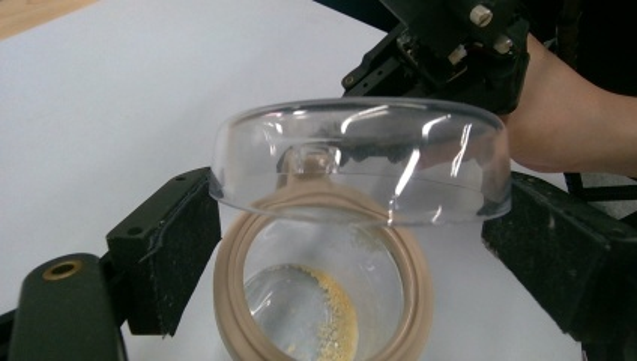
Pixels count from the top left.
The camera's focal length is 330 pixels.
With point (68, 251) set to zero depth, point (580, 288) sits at -12cm.
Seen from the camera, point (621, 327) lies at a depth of 7cm.
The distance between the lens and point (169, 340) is 17cm.
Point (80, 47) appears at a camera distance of 29cm.
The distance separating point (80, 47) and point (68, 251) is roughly 20cm.
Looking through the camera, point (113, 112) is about 25cm away.
